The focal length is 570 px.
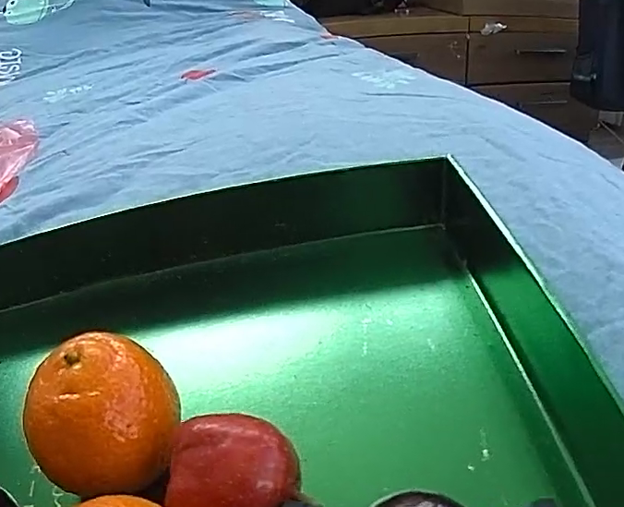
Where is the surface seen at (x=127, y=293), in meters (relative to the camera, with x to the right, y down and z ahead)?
(-0.077, 0.014, 0.229)

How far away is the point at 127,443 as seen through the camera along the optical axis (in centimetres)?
12.8

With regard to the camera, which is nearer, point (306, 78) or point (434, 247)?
point (434, 247)

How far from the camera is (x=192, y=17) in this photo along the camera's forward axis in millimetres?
1105

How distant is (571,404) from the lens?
0.431ft

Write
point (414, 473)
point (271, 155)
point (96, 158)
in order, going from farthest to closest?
point (96, 158) > point (271, 155) > point (414, 473)

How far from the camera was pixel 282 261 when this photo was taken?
0.23 m

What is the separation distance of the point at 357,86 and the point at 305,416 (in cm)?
37.8

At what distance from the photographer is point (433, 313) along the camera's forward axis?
0.625ft

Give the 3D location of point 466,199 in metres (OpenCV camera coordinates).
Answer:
(0.056, -0.021, 0.204)

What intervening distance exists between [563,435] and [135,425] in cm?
11.2

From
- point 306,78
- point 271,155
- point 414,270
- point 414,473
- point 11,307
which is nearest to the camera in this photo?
point 414,473

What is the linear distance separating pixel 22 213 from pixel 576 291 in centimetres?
30.6

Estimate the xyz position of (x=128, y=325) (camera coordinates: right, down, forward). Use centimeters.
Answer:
(-7.1, 2.5, 21.1)

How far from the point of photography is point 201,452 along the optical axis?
0.12 meters

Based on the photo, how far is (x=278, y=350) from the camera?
18.6 cm

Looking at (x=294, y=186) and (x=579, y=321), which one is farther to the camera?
(x=294, y=186)

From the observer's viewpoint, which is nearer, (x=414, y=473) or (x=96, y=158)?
(x=414, y=473)

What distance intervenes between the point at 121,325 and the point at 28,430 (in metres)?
0.08

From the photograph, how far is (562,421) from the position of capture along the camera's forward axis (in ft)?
0.45

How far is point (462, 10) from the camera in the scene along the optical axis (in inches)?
55.97

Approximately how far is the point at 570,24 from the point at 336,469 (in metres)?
1.71

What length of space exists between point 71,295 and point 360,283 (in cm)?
12.7
